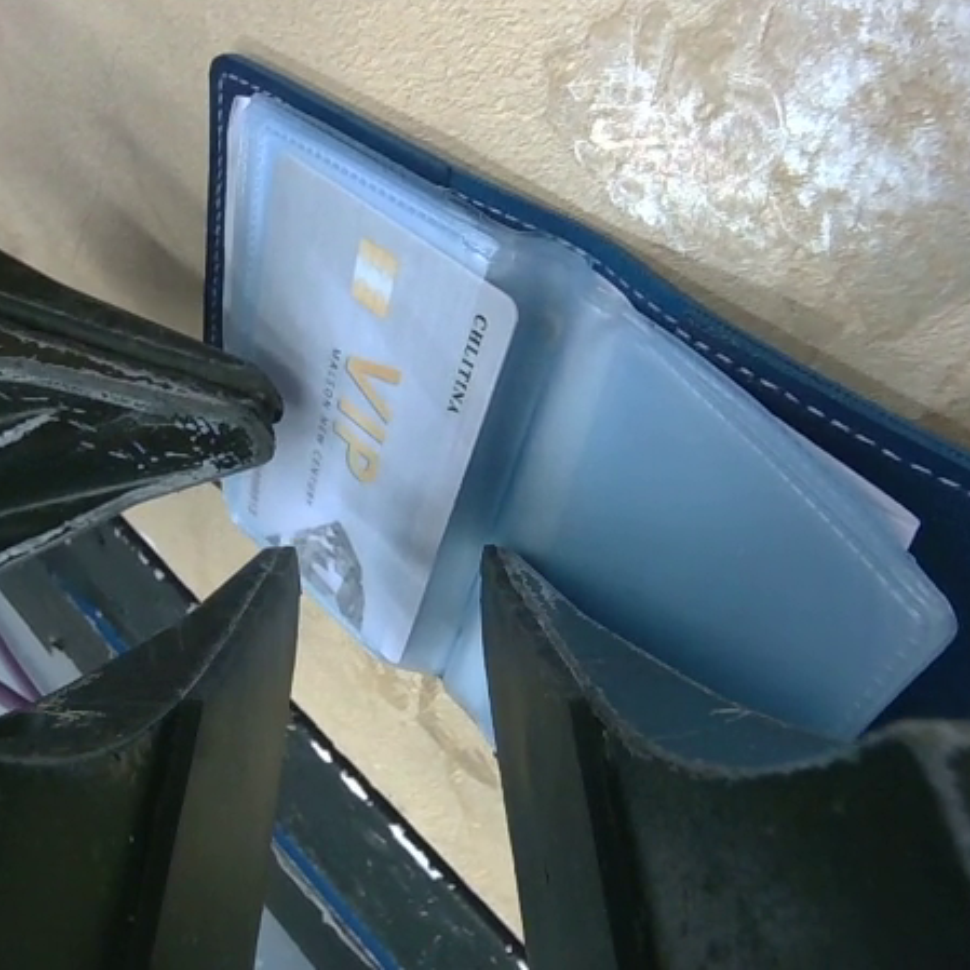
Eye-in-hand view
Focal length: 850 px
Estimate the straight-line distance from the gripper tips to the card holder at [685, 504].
5.5 centimetres

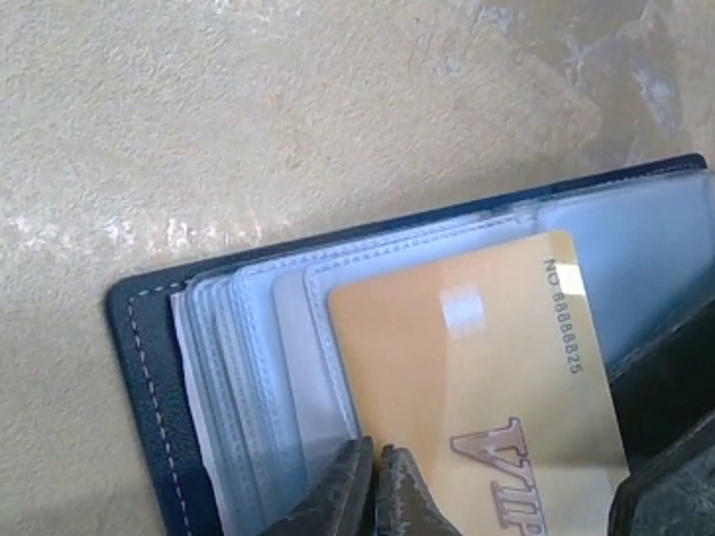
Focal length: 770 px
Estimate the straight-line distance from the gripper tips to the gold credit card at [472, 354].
3.1 centimetres

